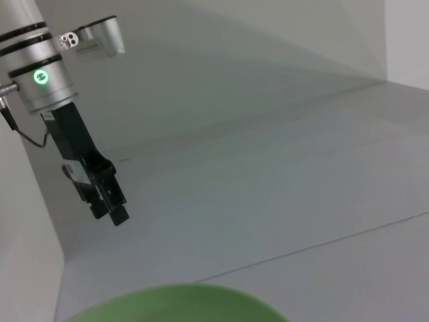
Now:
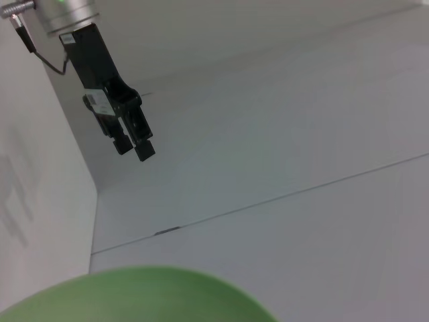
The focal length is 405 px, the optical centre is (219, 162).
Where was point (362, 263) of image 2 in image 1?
out of view
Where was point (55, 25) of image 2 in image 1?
[37, 105]
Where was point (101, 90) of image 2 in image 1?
[78, 162]
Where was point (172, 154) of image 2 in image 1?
[149, 218]
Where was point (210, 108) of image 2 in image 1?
[187, 172]
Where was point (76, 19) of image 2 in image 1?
[56, 99]
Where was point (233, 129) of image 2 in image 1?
[208, 192]
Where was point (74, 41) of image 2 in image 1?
[53, 119]
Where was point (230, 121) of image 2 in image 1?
[206, 185]
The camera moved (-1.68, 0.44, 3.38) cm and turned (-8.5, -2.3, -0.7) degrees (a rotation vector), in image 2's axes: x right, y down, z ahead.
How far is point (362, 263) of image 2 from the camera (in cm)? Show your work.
Same point in image 1: out of view, so can't triangulate
Depth ≈ 51.8 cm
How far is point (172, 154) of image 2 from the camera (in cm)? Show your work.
Same point in image 1: (149, 218)
Lens distortion: small
With the camera's turn undone = (149, 218) rotated by (8.5, 2.3, 0.7) degrees = (166, 157)
Parallax in x = 166 − 172 = -6 px, too small to triangulate
Depth ≈ 82.0 cm
